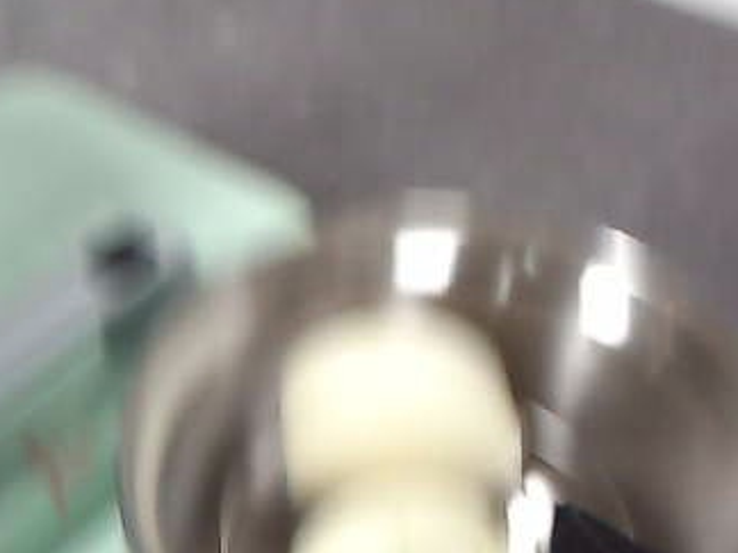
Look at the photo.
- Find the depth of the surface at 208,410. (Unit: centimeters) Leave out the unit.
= 26.1
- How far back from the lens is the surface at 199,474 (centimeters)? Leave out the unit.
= 25.4
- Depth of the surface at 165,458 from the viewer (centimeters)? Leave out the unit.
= 24.3
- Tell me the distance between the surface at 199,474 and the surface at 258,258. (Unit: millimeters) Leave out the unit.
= 59
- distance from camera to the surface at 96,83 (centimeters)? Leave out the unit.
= 55.6
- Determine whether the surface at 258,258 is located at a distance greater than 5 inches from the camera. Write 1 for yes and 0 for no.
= 1
